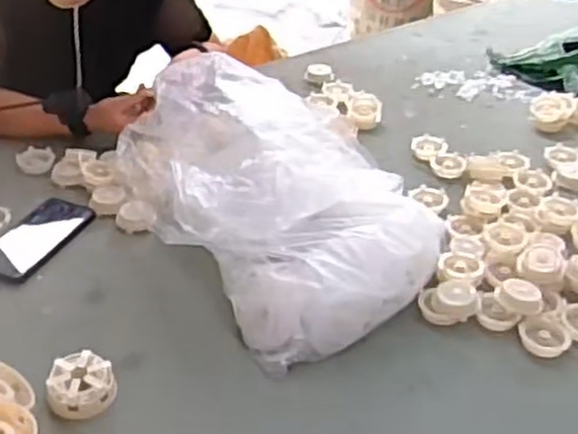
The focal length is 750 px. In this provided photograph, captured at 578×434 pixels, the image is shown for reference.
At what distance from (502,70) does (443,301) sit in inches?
28.23

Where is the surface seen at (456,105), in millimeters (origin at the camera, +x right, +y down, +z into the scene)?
(294, -196, 1331)

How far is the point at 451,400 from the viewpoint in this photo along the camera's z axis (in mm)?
767

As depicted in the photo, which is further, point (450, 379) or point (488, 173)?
point (488, 173)

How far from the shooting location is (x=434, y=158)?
3.814 ft

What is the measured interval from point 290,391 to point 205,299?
17.1 centimetres

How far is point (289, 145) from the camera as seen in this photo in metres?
0.92

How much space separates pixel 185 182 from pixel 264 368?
0.23 metres

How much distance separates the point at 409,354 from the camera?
2.693ft

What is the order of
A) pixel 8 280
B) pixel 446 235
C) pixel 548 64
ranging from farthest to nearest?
pixel 548 64, pixel 446 235, pixel 8 280

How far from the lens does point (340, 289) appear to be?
2.663 ft

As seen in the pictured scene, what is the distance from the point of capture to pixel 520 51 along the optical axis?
1.46 metres

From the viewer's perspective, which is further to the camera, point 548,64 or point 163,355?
point 548,64

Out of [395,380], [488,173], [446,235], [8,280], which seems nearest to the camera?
[395,380]

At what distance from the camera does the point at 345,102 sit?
4.257ft

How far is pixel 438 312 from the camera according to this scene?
86.3cm

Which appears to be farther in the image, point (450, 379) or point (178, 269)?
point (178, 269)

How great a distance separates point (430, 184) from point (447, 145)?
11.5 centimetres

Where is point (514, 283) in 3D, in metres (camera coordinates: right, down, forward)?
(0.260, 0.077, 0.878)

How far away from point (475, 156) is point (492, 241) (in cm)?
21.9

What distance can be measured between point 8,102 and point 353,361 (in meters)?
0.71

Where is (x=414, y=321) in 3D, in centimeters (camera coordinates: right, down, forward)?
(14.4, 12.0, 86.8)

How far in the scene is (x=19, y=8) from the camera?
1176 mm
